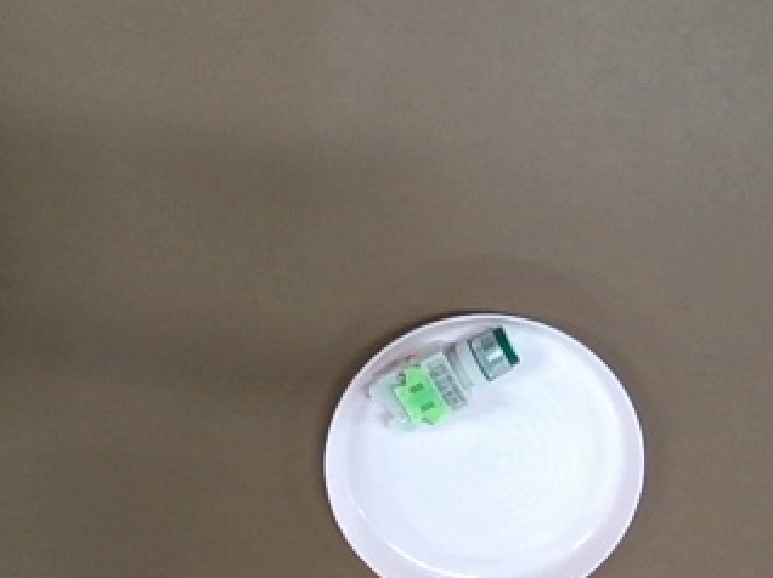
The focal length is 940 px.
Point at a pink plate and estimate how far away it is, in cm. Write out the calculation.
Position in the image: (484, 462)
Endpoints: (376, 572), (594, 353)
Size in pixels = √((594 - 376)² + (572 - 353)²) = 309 px
True size ≈ 18.5 cm
Distance from the camera = focal length × true size / size in pixels = 940 × 18.5 / 309 = 56.3 cm
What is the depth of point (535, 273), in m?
0.527
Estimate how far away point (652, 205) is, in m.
0.513
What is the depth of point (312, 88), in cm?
49.6
